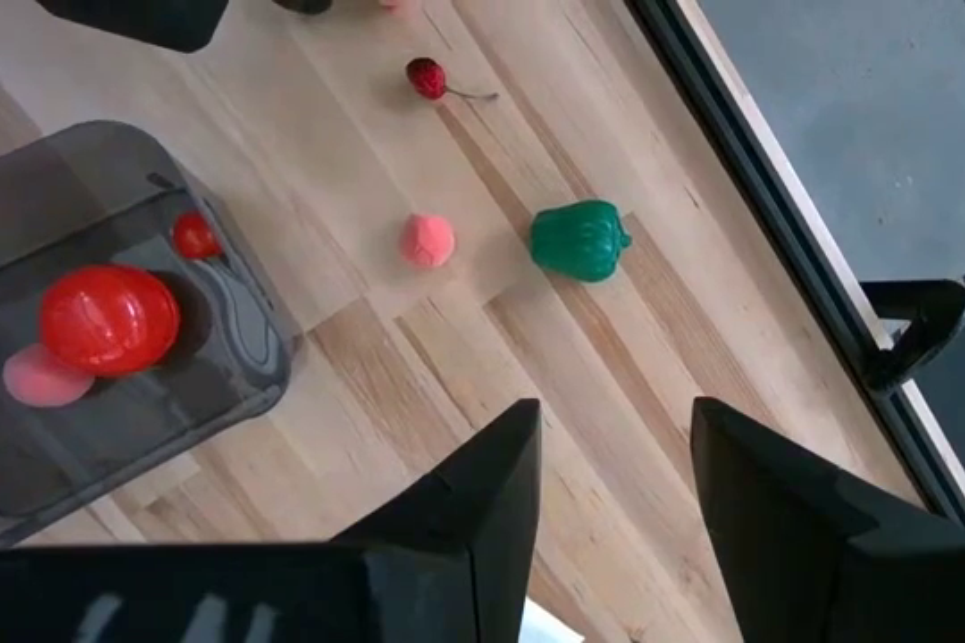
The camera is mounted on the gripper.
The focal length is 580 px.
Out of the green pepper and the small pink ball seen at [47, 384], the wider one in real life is the green pepper.
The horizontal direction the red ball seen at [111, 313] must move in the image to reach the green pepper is right.
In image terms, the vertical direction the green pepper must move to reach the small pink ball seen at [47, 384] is down.
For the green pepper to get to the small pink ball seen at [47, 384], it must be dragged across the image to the left.
